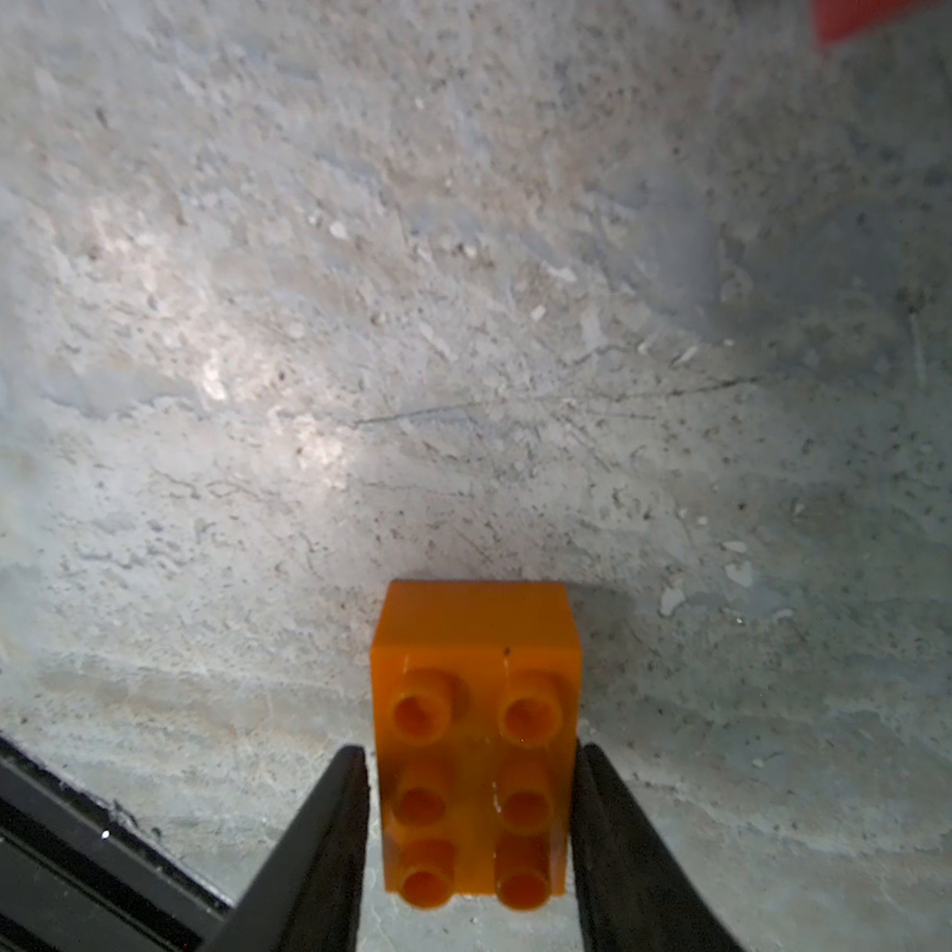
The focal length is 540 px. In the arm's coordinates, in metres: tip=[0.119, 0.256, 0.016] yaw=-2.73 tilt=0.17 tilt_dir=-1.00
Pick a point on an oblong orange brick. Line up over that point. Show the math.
Oblong orange brick: at (475, 658)
Going straight down, the gripper lands at: (455, 776)
Error right in the image ≈ 0.003 m
Error up in the image ≈ 0.028 m
Image right, in the arm's axes = (cos(yaw), sin(yaw)) = (cos(-2.73), sin(-2.73)) = (-0.916, -0.400)
Image up, in the arm's axes = (-sin(yaw), cos(yaw)) = (0.400, -0.916)
Move = error right × image right + error up × image up = 0.003 × (-0.916, -0.400) + 0.028 × (0.400, -0.916) = (0.008, -0.027) m
New position = tip + move = (0.119, 0.256) + (0.008, -0.027) = (0.127, 0.229) m
Distance to move = √(0.008² + (-0.027)²) = 0.028 m
Lined up before moving (within 0.02 m)? 0.028 ≥ 0.02, so no
